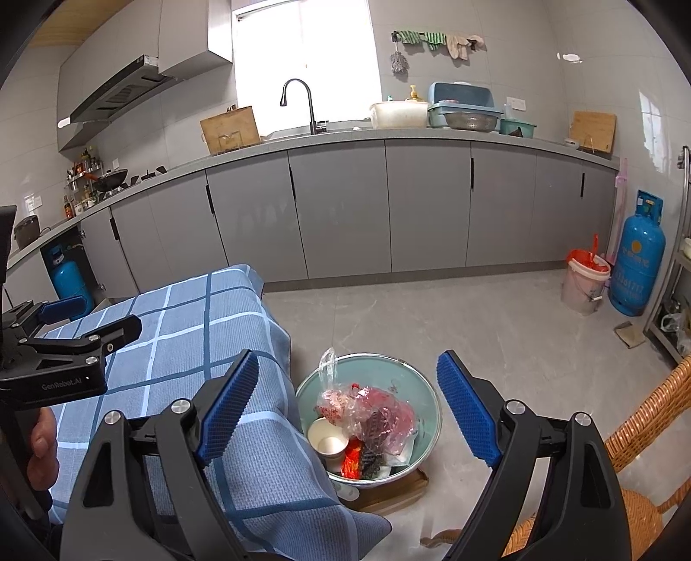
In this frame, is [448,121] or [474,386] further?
[448,121]

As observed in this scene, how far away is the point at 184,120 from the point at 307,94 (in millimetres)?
947

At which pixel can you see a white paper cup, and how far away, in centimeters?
[328,438], 39.0 centimeters

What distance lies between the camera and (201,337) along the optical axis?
1.217 feet

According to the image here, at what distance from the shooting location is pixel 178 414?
6.6 centimetres

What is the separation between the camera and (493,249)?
1257 millimetres

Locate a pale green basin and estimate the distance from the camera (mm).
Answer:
[426,389], 378 mm

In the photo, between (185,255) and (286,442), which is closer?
(286,442)

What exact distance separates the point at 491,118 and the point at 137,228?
202.2 centimetres

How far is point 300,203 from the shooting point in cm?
116.4

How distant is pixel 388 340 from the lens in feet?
3.410

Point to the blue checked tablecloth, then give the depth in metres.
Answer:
[186, 328], 0.393 metres

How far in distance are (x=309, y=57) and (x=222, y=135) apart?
754mm

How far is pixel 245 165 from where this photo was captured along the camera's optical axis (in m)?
1.071

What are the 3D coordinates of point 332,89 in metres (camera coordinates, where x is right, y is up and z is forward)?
(-0.085, 1.218, 1.348)

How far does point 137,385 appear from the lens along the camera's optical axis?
0.917 feet

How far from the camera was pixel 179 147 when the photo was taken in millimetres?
1471

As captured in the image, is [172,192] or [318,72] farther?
[318,72]

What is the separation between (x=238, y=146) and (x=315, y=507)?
1.718 m

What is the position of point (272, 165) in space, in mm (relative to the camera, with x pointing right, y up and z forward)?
(-327, 528, 1073)
